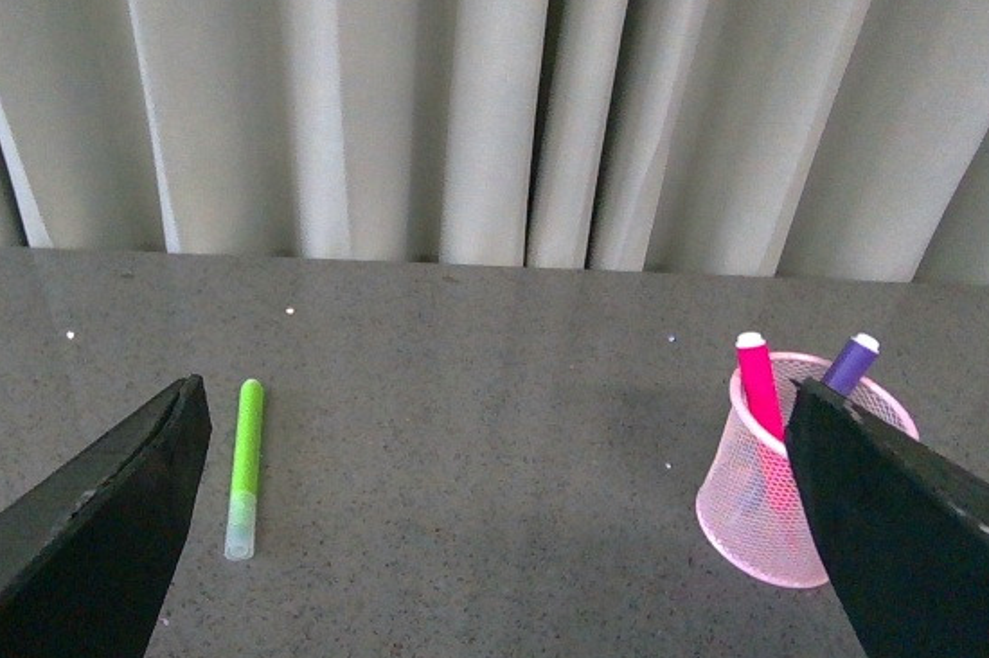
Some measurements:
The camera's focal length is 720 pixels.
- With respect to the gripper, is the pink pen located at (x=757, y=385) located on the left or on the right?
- The answer is right.
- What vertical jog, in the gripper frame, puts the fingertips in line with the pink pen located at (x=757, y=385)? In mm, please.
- It's 166 millimeters down.
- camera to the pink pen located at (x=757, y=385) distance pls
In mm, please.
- 358 millimeters from the camera.
